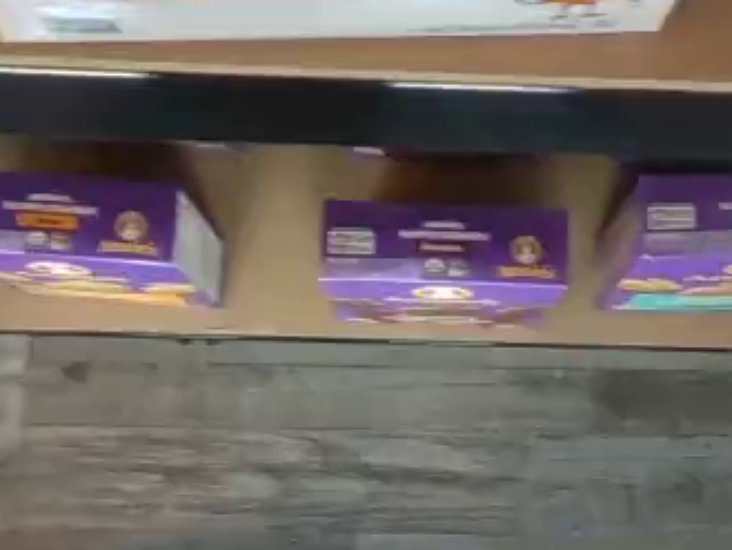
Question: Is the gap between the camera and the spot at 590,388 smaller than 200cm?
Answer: yes

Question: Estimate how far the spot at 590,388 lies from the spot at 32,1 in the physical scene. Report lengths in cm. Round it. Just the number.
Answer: 78

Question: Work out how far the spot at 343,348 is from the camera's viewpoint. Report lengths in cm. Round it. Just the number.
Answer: 101

